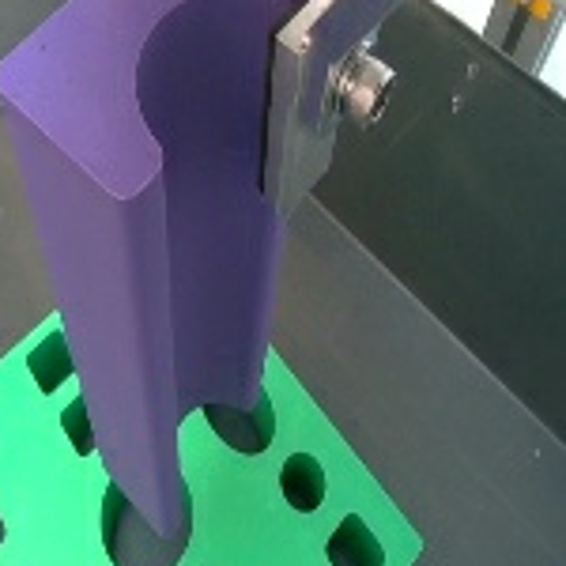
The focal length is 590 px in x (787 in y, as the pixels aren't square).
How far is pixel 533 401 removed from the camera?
446 mm

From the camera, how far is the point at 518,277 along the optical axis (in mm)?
418

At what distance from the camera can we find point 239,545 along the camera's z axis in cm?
33.5

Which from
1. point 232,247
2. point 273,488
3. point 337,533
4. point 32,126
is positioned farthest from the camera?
point 337,533

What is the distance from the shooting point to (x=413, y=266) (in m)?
0.467

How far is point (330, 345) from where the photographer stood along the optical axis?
44.9 cm

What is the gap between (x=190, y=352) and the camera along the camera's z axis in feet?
0.678

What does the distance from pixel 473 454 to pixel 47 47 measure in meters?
0.385

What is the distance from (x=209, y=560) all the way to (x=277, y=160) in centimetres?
24.7

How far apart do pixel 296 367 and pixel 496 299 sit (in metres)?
0.143

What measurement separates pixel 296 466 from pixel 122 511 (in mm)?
113

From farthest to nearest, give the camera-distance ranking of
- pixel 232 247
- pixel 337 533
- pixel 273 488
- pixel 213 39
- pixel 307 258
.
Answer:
pixel 307 258 > pixel 337 533 > pixel 273 488 > pixel 232 247 > pixel 213 39

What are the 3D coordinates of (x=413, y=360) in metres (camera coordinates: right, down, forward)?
(0.094, 0.042, 0.453)

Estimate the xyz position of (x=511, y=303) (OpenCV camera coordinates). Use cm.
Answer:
(15.4, 1.0, 42.8)

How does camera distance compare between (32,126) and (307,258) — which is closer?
(32,126)

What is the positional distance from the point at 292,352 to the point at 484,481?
143 mm

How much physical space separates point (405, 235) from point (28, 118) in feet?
1.263

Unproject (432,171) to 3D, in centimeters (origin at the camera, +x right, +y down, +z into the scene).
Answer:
(10.3, -5.9, 42.8)

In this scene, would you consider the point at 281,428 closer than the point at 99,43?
No

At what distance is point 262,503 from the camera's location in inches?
13.61

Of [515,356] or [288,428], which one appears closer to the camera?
[288,428]

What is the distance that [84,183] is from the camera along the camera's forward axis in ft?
0.331

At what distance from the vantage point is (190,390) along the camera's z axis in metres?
0.224
